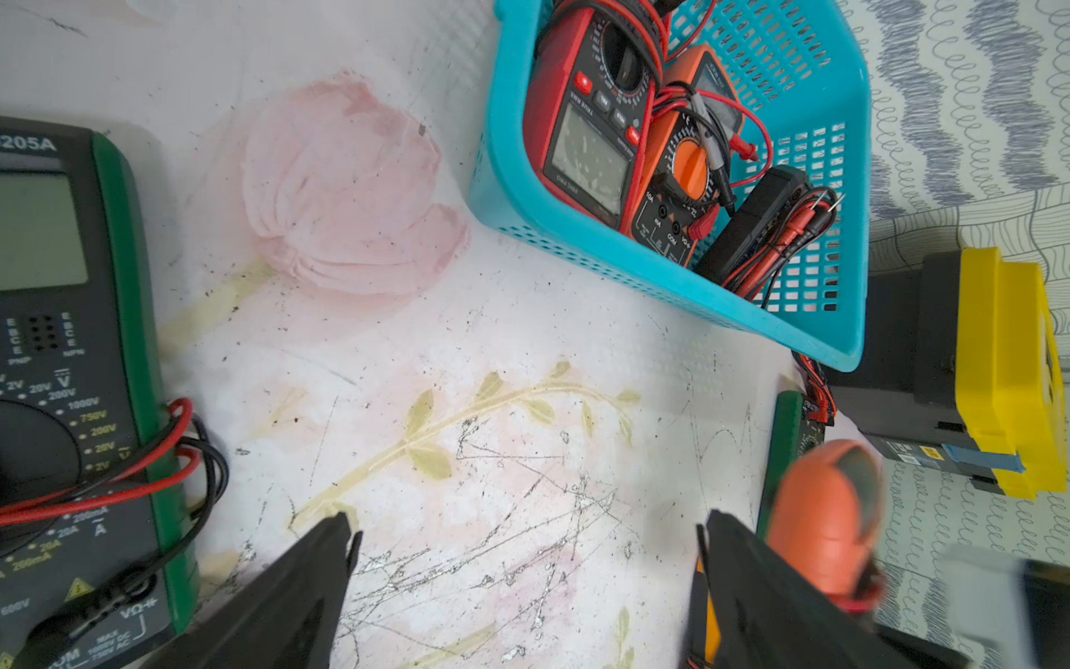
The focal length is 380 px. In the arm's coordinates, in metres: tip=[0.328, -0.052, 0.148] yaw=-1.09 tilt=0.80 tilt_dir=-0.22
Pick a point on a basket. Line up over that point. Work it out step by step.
Basket: pixel (789, 52)
Where the gripper would land: (394, 449)
Gap right in the picture ≈ 0.294 m
Gap up in the picture ≈ 0.292 m
Picture right, in the arm's axes = (cos(yaw), sin(yaw)) = (cos(-1.09), sin(-1.09)) = (0.462, -0.887)
Picture up, in the arm's axes = (-sin(yaw), cos(yaw)) = (0.887, 0.462)
Move = gap right · picture right + gap up · picture up = 0.294 · (0.462, -0.887) + 0.292 · (0.887, 0.462) = (0.395, -0.126) m
New position = tip + move = (0.328, -0.052) + (0.395, -0.126) = (0.723, -0.178) m
Length of the move = √(0.395² + (-0.126)²) = 0.415 m
Lined up before moving (within 0.02 m)? 0.415 ≥ 0.02, so no
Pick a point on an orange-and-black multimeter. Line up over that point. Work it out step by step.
Orange-and-black multimeter: pixel (677, 187)
Where the gripper would land: (394, 449)
Gap right in the picture ≈ 0.171 m
Gap up in the picture ≈ 0.159 m
Picture right, in the arm's axes = (cos(yaw), sin(yaw)) = (cos(-1.09), sin(-1.09)) = (0.462, -0.887)
Picture up, in the arm's axes = (-sin(yaw), cos(yaw)) = (0.887, 0.462)
Move = gap right · picture right + gap up · picture up = 0.171 · (0.462, -0.887) + 0.159 · (0.887, 0.462) = (0.220, -0.078) m
New position = tip + move = (0.328, -0.052) + (0.220, -0.078) = (0.548, -0.130) m
Length of the move = √(0.220² + (-0.078)²) = 0.233 m
Lined up before moving (within 0.02 m)? 0.233 ≥ 0.02, so no
